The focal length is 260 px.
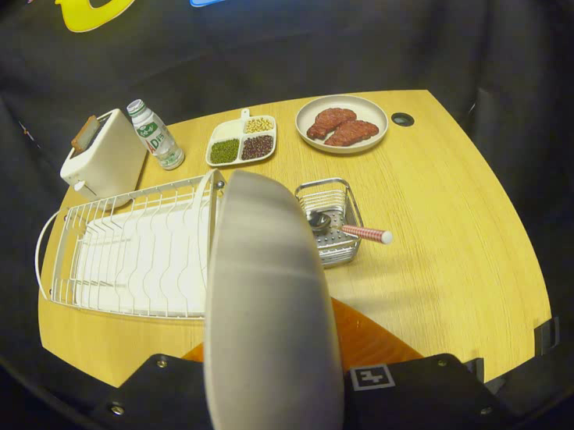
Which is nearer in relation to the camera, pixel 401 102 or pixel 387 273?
pixel 387 273

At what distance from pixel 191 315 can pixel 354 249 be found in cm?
27.5

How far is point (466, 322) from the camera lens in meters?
0.270

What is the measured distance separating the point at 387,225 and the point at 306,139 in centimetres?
25.3

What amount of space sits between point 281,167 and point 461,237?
361 millimetres

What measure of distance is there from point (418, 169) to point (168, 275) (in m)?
0.504

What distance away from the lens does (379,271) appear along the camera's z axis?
1.155ft

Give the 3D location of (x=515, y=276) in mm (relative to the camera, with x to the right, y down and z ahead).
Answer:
(365, 124, 280)

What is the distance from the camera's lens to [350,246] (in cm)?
35.0

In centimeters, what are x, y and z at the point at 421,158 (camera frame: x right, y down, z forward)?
(26.3, -12.5, 44.3)

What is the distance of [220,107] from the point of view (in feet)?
2.284

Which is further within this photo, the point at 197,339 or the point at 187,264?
the point at 187,264

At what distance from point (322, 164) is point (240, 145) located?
18.6cm

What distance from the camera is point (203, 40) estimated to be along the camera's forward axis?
491 mm

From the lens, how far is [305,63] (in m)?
0.586

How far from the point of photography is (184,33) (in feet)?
1.499

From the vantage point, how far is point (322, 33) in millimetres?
503

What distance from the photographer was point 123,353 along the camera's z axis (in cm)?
33.4

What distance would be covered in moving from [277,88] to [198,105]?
24.7 centimetres

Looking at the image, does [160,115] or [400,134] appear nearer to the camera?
[400,134]

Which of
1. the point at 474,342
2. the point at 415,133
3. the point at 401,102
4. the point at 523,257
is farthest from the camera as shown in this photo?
the point at 401,102

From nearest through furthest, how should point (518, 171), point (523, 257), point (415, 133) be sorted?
point (523, 257) < point (415, 133) < point (518, 171)

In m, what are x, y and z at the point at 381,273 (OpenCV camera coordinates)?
(0.137, 0.101, 0.350)
